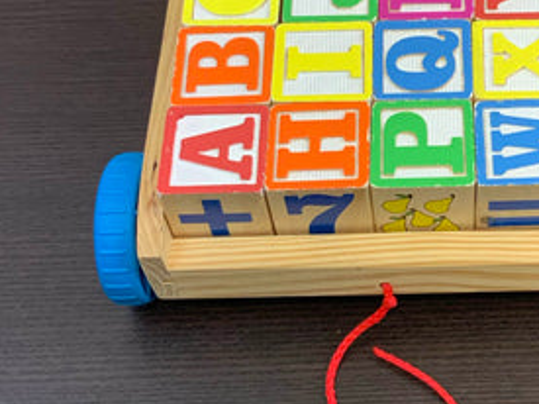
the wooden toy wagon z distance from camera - 53.8 centimetres
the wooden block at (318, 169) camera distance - 50.3 centimetres
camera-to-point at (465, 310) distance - 53.5 centimetres
